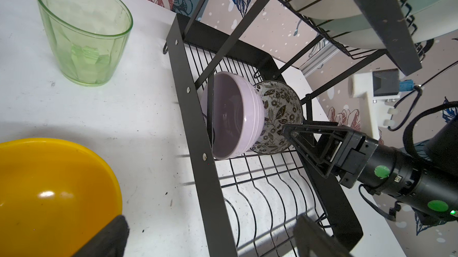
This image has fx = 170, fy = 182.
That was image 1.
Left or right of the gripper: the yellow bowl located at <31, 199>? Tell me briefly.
That's left.
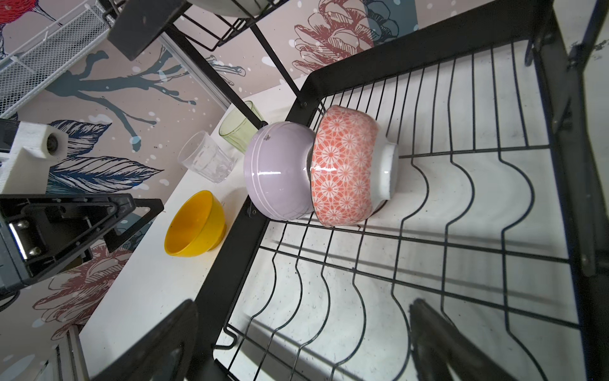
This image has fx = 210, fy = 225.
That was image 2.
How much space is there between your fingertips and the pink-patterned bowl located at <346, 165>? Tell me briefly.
It measures 10.6 centimetres.
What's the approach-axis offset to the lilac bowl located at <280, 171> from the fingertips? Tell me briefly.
Around 13.7 centimetres to go.
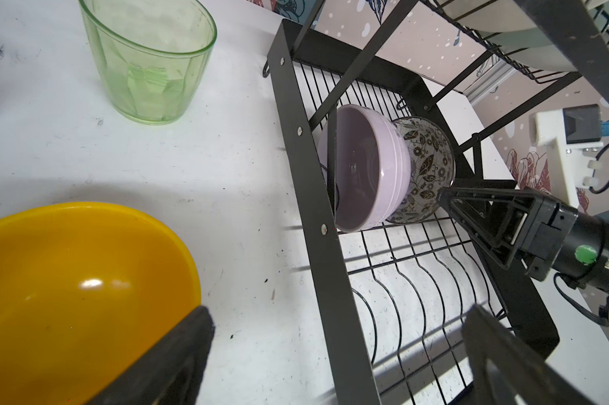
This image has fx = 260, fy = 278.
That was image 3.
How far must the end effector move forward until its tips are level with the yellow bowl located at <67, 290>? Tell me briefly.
5.0 centimetres ahead.
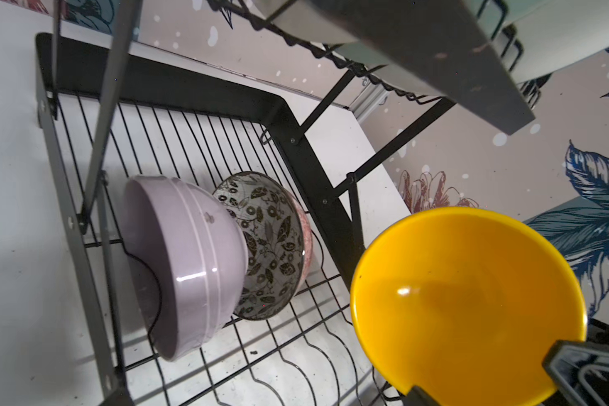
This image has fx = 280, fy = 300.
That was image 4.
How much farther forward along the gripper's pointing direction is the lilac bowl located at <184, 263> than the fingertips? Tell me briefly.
The lilac bowl located at <184, 263>: 6.1 centimetres.
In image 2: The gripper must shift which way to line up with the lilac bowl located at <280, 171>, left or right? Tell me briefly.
Left for the lilac bowl located at <280, 171>.
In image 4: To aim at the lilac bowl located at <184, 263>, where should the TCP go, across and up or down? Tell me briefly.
I'd say 4.0 centimetres left and 1.4 centimetres up.
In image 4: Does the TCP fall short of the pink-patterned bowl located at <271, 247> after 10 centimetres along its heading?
yes
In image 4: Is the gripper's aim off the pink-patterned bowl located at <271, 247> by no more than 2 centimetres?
no
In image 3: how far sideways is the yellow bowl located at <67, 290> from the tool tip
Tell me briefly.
Maybe 16.0 centimetres left.
